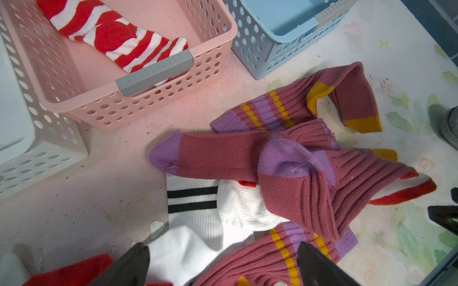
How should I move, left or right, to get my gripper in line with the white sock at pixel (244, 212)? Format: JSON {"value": "right"}
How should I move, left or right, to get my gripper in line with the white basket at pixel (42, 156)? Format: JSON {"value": "left"}
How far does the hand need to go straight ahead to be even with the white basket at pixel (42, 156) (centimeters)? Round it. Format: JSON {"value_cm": 8}
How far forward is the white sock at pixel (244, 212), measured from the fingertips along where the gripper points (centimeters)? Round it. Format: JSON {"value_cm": 8}
